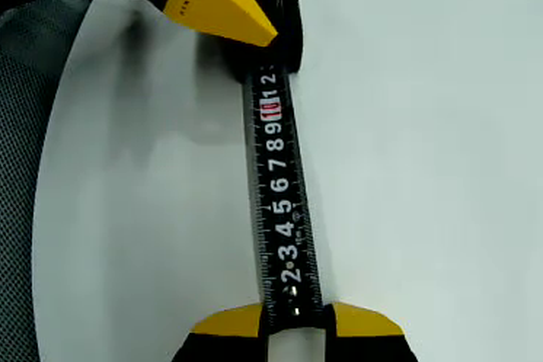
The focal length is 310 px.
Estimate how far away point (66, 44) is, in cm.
23.0
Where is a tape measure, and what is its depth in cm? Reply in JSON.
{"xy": [291, 298], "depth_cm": 10.5}
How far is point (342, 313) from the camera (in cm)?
9.5
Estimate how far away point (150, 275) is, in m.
0.14
